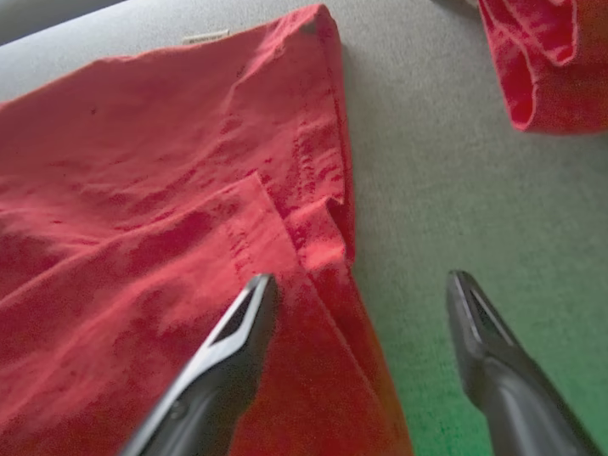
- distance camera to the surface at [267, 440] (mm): 104
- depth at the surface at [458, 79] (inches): 6.4
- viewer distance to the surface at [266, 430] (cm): 10.5
